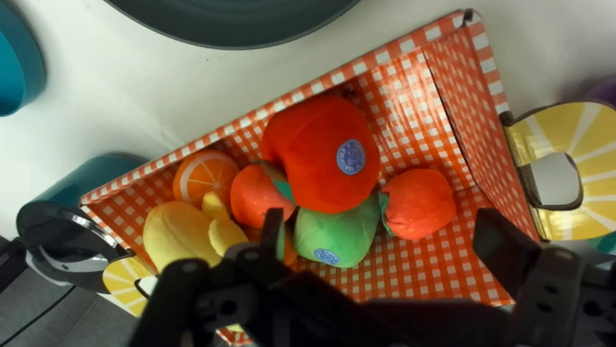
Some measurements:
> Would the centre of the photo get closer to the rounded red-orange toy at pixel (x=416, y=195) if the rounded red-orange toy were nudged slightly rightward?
No.
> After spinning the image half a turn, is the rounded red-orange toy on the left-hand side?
Yes.
